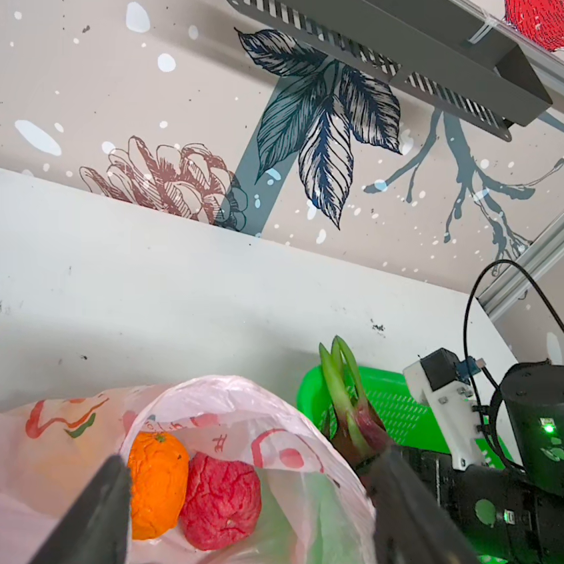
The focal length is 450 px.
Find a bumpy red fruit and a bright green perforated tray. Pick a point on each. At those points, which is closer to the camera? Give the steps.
Bumpy red fruit: at (223, 491), depth ≈ 36.5 cm
Bright green perforated tray: at (405, 416), depth ≈ 52.5 cm
Compare the depths: 36.5 < 52.5
Answer: bumpy red fruit
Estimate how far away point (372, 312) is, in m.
0.753
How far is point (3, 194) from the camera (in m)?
0.574
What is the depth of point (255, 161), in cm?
70.1
